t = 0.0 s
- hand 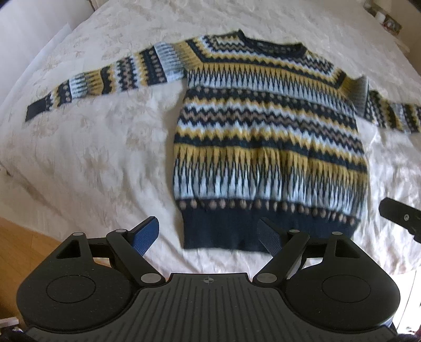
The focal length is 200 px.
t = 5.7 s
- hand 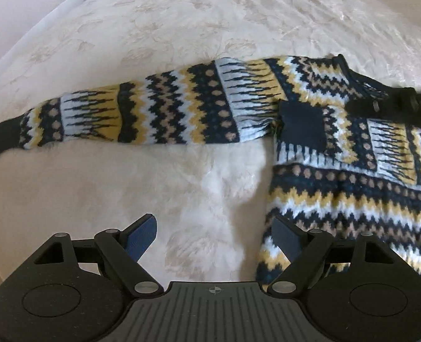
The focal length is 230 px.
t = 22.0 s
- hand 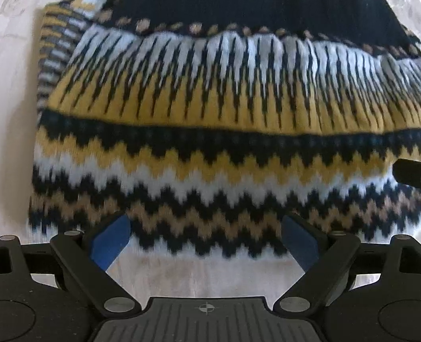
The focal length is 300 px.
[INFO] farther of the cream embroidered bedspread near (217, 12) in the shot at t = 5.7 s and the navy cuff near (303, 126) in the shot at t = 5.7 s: the cream embroidered bedspread
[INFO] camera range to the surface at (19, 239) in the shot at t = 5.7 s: 20.6 centimetres
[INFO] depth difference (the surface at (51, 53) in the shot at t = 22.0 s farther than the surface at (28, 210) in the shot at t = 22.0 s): 3.2 centimetres
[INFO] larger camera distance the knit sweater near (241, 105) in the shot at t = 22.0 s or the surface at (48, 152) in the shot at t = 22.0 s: the knit sweater near (241, 105) in the shot at t = 22.0 s
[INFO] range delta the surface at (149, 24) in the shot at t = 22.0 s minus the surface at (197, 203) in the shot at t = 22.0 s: 3.2 centimetres
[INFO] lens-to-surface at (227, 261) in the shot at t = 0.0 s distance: 28.1 centimetres
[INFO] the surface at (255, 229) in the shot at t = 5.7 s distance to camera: 22.7 centimetres
